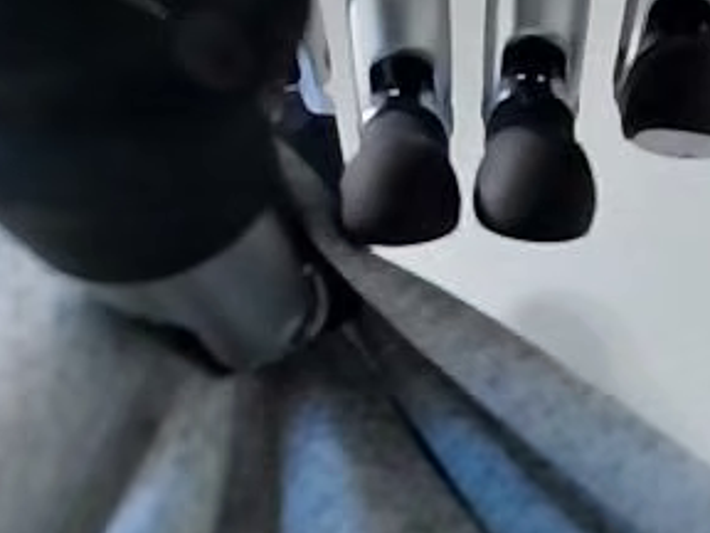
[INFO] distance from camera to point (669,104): 4.2 inches
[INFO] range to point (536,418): 3.3 inches
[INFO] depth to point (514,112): 5.0 inches
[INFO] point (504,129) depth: 5.0 inches
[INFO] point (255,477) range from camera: 3.5 inches
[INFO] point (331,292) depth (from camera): 4.0 inches
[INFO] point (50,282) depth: 3.8 inches
